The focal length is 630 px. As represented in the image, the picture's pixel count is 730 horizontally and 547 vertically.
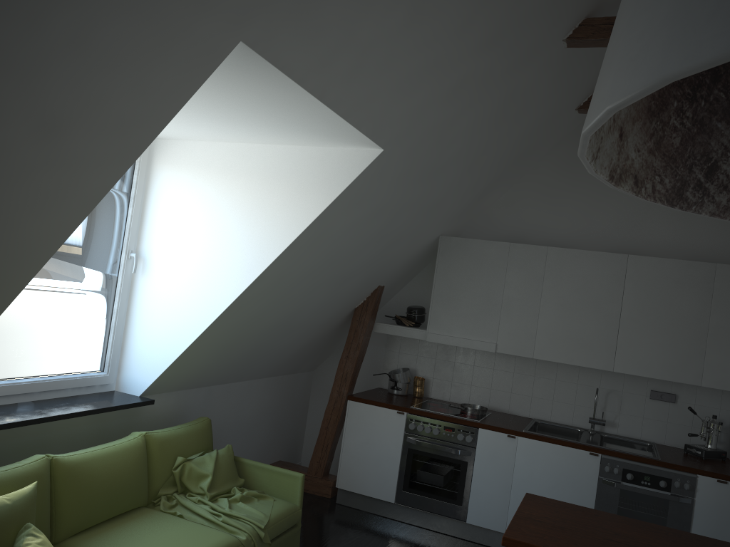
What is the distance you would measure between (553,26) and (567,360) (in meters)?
2.52

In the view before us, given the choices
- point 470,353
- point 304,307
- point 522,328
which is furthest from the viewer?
point 470,353

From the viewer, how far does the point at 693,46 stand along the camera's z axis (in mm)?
358

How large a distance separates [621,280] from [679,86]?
444 centimetres

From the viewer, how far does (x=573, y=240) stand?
544cm

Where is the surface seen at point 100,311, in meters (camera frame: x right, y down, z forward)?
(-10.25, 1.48, 24.54)

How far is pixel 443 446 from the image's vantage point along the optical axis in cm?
496

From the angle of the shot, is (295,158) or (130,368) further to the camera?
(130,368)

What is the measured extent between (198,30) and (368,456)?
13.0ft

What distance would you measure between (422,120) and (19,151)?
214cm

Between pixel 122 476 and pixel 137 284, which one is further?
pixel 137 284

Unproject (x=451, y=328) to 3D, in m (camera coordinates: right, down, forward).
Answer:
(0.73, 0.46, 5.30)

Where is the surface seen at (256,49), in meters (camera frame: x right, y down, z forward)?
(-0.38, -0.79, 2.23)

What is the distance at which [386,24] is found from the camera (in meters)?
2.60

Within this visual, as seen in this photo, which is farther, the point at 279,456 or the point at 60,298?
the point at 60,298

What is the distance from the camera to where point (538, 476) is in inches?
184

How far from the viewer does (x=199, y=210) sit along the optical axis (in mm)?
3897

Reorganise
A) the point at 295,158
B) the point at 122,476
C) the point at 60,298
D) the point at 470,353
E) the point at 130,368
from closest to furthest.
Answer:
the point at 122,476 < the point at 295,158 < the point at 130,368 < the point at 470,353 < the point at 60,298

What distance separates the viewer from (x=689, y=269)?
468 centimetres

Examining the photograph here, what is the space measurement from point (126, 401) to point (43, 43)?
2.56 meters

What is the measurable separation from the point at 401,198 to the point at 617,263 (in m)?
1.88

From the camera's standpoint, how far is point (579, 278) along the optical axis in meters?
4.96

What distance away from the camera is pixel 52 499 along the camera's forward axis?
2.98 metres
